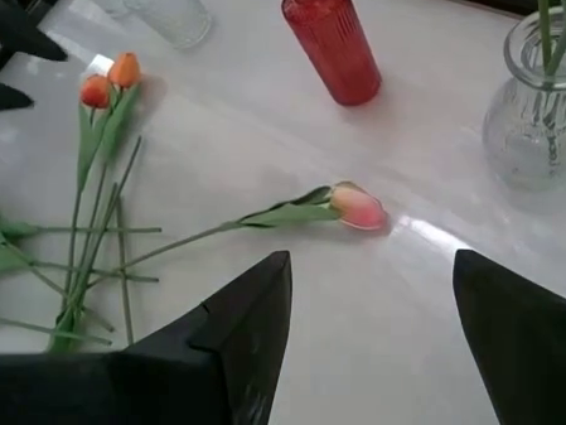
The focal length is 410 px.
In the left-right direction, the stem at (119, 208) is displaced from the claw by 25.2 cm to the left.
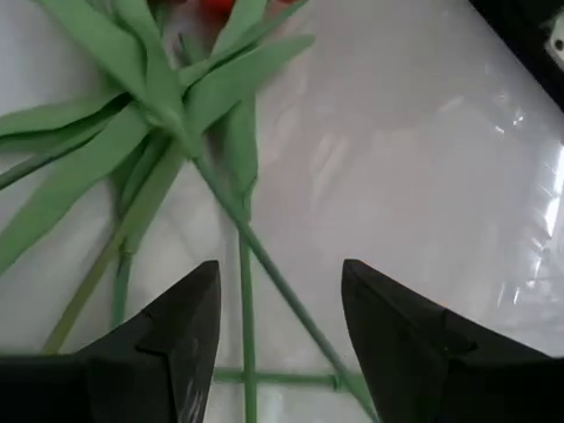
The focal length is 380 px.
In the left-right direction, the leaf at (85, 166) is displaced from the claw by 7.0 cm to the left.
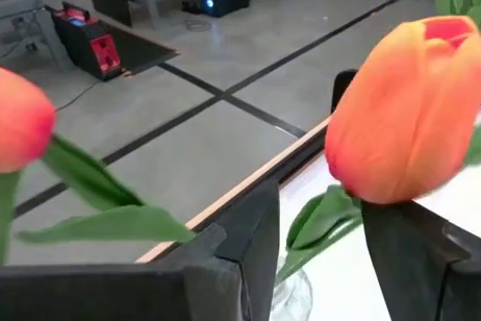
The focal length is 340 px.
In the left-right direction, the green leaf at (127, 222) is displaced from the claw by 8.0 cm to the left.
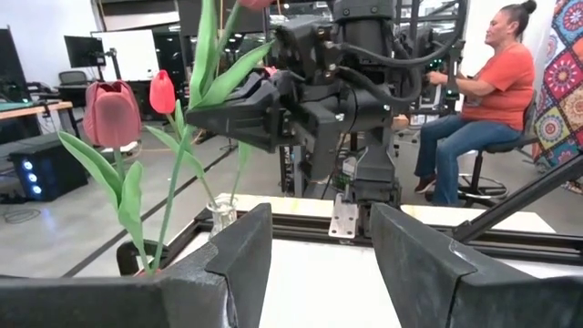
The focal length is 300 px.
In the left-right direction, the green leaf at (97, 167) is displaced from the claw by 15.9 cm to the left.
